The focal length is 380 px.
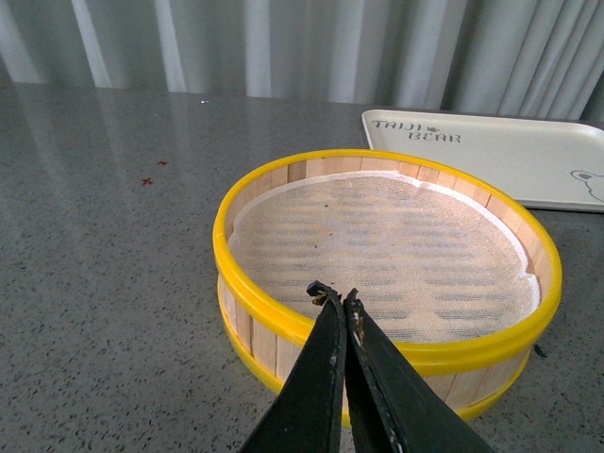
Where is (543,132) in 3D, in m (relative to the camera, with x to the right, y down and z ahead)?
(0.397, -0.164, 0.614)

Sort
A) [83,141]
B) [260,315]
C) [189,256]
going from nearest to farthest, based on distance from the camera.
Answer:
1. [260,315]
2. [189,256]
3. [83,141]

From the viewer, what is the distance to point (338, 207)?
1.076 ft

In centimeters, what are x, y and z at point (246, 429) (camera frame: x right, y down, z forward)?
(-2.9, 10.4, 19.8)

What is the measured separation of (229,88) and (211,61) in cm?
5.4

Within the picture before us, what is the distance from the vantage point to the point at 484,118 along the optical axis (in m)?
0.627

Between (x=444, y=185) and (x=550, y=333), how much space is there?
13.9 centimetres

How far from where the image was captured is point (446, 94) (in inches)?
27.66

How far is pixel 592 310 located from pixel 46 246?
1.440 ft

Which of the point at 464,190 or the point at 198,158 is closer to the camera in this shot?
the point at 464,190

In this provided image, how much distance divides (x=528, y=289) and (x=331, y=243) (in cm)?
13.2

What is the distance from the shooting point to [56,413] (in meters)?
0.199

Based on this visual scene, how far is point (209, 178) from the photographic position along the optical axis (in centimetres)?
42.2

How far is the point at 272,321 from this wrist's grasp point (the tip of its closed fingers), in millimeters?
84

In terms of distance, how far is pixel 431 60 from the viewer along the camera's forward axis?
63.3 centimetres

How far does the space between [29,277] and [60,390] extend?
114 mm

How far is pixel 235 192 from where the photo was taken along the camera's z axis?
0.272 m

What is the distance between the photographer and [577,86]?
0.640m

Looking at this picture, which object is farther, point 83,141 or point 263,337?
point 83,141

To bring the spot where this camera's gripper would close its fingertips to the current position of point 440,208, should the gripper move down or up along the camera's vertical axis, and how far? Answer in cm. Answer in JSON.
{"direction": "up", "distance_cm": 4.2}

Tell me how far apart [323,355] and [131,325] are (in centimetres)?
21.4

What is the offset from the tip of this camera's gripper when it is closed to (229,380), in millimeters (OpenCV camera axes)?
(-51, 66, 118)

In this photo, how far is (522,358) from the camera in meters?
0.201

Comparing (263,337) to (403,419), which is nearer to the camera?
(403,419)

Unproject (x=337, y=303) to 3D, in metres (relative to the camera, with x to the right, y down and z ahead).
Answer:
(0.009, 0.018, 0.094)

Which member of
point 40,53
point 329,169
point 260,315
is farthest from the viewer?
point 40,53

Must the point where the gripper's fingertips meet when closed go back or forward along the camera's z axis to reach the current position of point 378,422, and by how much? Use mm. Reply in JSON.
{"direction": "back", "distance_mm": 36}
